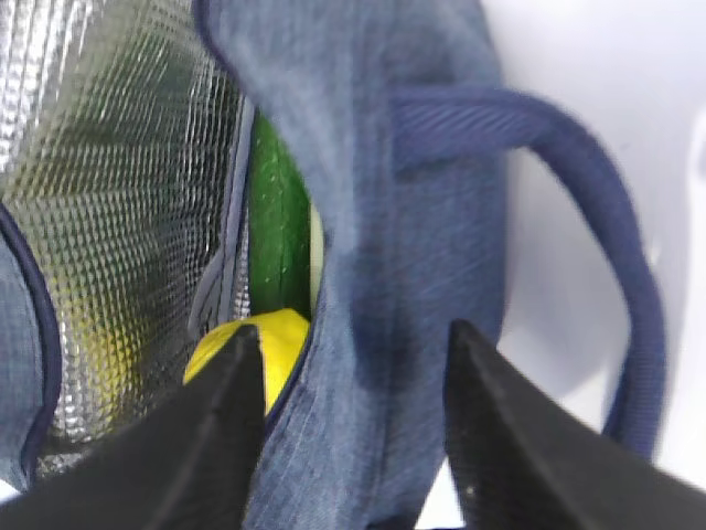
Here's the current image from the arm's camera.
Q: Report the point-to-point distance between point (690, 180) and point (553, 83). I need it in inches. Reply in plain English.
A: Point (690, 180) and point (553, 83) sit about 2.9 inches from each other.
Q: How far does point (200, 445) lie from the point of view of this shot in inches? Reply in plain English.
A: The range from the camera to point (200, 445) is 3.1 inches.
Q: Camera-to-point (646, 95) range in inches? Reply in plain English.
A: The camera sees point (646, 95) at a depth of 7.2 inches.
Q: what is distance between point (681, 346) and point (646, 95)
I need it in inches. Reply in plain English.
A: The vector from point (681, 346) to point (646, 95) has a length of 3.3 inches.
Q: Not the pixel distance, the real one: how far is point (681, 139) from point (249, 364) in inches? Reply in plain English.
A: The estimated distance from point (249, 364) to point (681, 139) is 5.9 inches.
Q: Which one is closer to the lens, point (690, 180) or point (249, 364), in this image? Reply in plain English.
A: Of point (690, 180) and point (249, 364), nearest the camera position is point (249, 364).
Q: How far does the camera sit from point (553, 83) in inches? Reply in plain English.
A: The distance from the camera to point (553, 83) is 8.7 inches.
